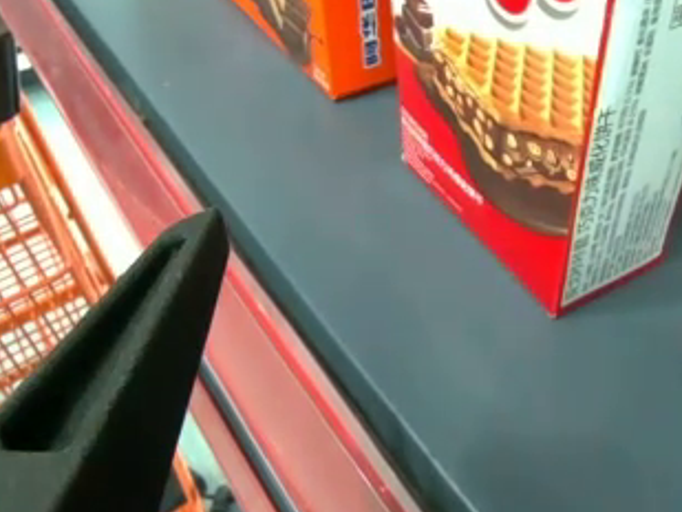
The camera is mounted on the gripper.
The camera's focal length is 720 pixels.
The range from the camera to the waffle box at (517, 60) is 203 mm.
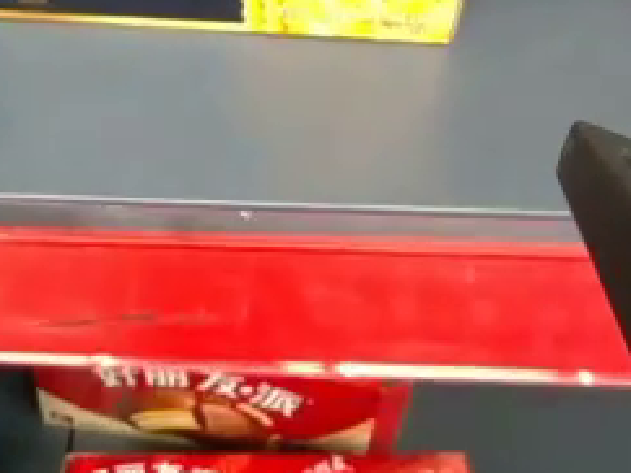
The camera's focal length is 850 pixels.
The range from the camera to the red rail at (237, 294) is 245 mm.
